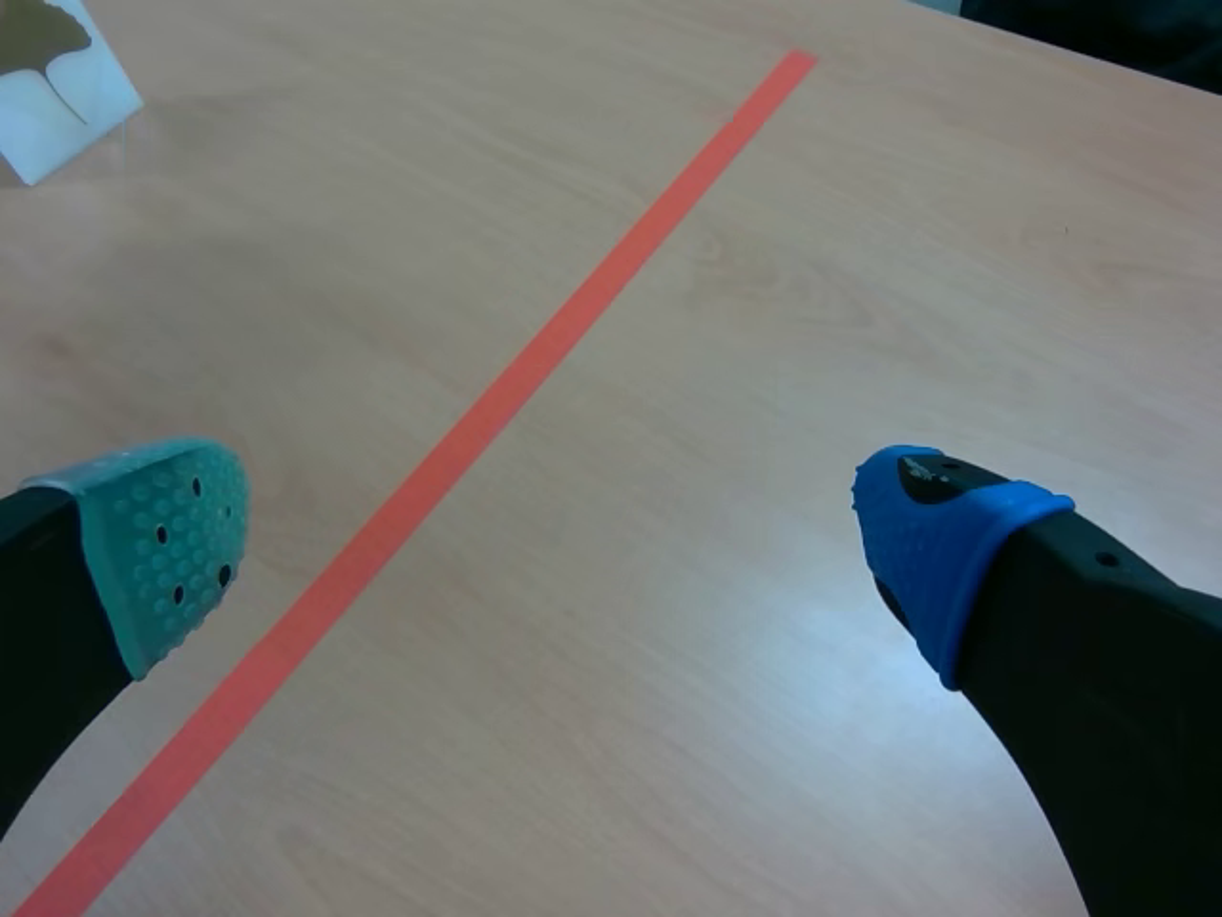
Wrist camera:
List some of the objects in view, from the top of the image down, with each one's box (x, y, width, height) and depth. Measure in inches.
white card: [0, 0, 141, 185]; 16.9 in
red tape strip: [13, 52, 802, 865]; 10.4 in

